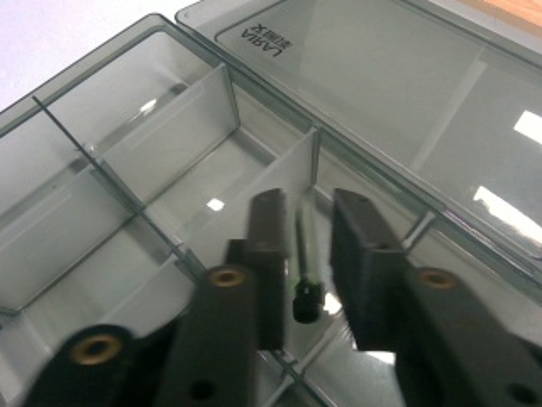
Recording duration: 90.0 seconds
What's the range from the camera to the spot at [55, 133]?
16.4 cm

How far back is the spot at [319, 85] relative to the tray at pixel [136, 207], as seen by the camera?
3.1 cm

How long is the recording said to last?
The recording lasts 90.0 seconds.

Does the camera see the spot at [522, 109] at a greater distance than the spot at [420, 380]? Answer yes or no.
Yes

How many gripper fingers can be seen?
There are two gripper fingers.

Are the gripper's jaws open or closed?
The gripper's jaws are partly open.

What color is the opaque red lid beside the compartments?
It's clear grey, not opaque red.

